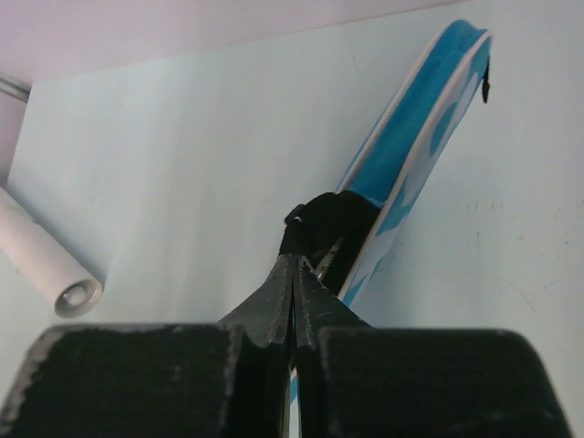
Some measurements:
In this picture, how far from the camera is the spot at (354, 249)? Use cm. 15.5
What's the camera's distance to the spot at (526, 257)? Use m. 0.336
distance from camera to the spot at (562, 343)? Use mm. 310
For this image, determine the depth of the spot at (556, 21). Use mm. 371
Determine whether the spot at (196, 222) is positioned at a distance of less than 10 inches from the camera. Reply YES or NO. NO
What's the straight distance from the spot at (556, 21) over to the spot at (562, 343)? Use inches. 12.9
